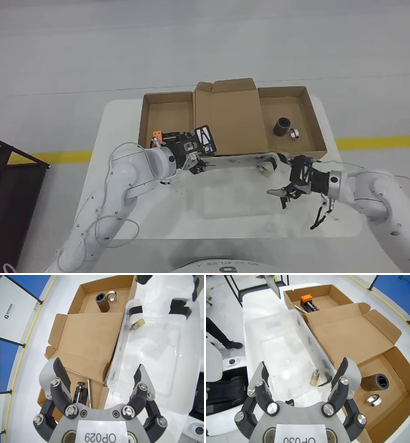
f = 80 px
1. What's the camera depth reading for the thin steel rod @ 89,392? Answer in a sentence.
The camera is 12.7 in from the thin steel rod @ 89,392.
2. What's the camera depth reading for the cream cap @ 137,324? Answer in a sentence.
The camera is 11.5 in from the cream cap @ 137,324.
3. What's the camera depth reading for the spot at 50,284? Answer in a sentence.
The camera is 88.7 in from the spot at 50,284.
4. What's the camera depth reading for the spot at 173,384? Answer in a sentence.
The camera is 9.1 in from the spot at 173,384.
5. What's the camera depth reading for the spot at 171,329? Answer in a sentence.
The camera is 10.3 in from the spot at 171,329.
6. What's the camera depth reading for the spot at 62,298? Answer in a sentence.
The camera is 73.2 in from the spot at 62,298.
